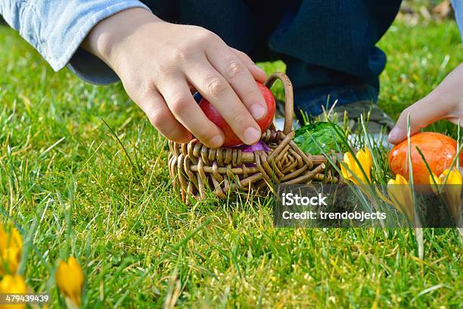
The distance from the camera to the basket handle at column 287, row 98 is sixty-seven centimetres.
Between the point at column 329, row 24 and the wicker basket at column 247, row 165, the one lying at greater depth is the point at column 329, row 24.
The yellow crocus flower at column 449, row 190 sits sixty centimetres from the camera.
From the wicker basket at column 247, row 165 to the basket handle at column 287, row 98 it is six centimetres.
